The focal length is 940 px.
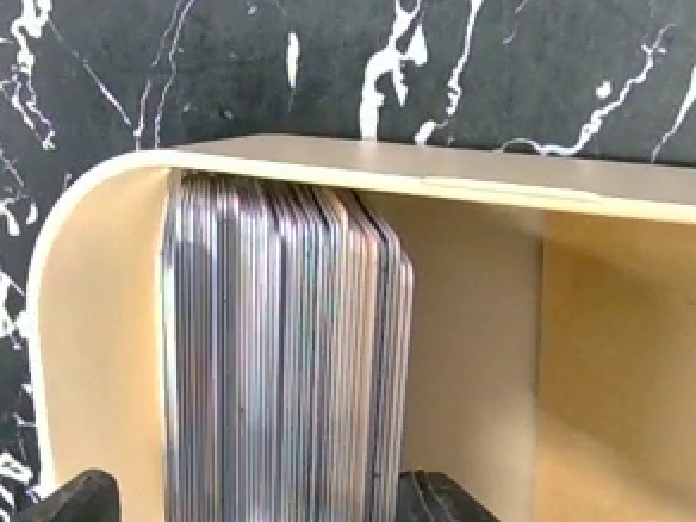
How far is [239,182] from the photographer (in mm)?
155

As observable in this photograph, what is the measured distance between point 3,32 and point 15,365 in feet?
0.28

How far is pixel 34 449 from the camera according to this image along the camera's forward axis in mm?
254

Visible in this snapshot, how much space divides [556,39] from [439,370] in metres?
0.06

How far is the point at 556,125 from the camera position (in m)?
0.17

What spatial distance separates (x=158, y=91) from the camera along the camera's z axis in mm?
208

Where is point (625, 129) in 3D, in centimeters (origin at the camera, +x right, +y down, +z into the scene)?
(4.7, -2.2, 16.4)

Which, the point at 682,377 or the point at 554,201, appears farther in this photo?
the point at 682,377

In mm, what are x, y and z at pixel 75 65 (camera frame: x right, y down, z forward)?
(-63, -44, 218)

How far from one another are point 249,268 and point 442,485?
4.5cm

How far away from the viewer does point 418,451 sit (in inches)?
7.36

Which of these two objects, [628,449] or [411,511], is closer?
[411,511]

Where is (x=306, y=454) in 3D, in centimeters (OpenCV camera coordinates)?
(-0.7, 3.2, 15.1)

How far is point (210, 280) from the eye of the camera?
0.15m

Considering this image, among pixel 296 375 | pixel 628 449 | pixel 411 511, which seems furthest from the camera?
pixel 628 449

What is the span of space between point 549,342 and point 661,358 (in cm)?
2.0

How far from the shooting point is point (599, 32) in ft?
0.53

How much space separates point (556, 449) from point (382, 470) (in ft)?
0.14

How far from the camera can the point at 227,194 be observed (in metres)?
0.15

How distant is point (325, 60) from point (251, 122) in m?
0.02

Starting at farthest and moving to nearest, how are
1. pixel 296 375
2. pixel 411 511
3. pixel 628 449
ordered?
pixel 628 449 > pixel 296 375 > pixel 411 511

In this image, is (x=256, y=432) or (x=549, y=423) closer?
(x=256, y=432)

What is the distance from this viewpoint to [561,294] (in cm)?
17.1
